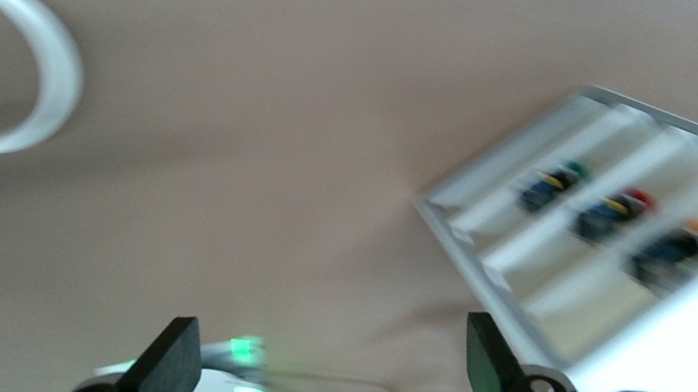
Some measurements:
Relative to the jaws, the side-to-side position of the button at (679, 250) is two hundred ninety-eight millimetres right.
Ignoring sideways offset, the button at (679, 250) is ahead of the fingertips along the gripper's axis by two hundred forty-four millimetres.
